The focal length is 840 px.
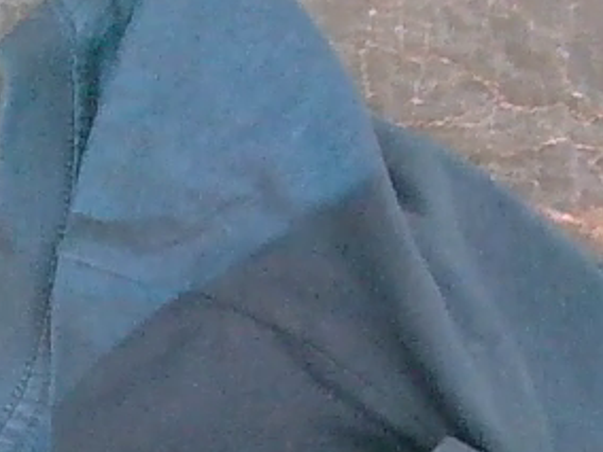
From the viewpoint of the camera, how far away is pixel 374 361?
0.235m

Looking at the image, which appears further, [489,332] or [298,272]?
[489,332]

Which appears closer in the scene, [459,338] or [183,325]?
[183,325]

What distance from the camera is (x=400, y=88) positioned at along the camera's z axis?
25.1 centimetres

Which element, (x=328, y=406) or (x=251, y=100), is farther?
(x=328, y=406)

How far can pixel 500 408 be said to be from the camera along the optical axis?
0.252 metres

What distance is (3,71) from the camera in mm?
204

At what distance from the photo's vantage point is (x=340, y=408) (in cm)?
23.4

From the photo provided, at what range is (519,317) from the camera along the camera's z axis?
0.866 feet

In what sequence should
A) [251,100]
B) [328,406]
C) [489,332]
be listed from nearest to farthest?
1. [251,100]
2. [328,406]
3. [489,332]

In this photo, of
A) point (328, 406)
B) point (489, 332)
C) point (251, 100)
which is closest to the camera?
point (251, 100)

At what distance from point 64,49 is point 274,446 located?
0.116m

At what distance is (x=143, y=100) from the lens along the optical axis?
20.6cm

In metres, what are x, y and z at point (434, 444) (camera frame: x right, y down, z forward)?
(0.038, 0.063, 0.240)

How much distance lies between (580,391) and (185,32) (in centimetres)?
16.9

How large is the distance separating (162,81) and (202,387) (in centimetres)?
7.9

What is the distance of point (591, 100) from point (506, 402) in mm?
100

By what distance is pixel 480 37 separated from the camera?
263mm

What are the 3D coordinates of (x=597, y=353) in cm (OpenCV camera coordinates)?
(9.6, 4.2, 27.7)

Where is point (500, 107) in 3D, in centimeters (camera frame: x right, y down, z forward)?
(5.9, -3.5, 26.5)

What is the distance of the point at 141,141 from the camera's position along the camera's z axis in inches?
8.11

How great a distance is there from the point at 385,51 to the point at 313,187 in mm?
52

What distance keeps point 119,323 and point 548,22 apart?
0.162m
